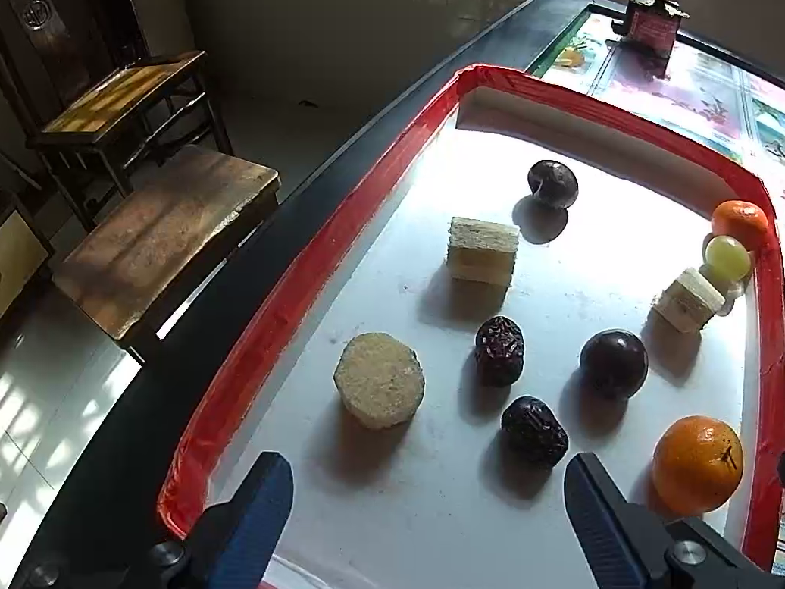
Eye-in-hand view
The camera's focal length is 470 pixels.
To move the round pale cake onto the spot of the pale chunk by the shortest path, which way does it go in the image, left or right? Right.
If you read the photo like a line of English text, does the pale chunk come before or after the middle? After.
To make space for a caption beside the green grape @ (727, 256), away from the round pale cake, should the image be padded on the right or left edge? Right.
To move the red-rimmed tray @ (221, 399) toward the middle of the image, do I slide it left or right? Right.
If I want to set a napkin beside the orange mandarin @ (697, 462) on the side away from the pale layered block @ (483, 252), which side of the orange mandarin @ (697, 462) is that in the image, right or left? Right.
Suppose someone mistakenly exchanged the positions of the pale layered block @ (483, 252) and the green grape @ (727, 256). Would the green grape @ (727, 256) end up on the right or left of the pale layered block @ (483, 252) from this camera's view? Left.
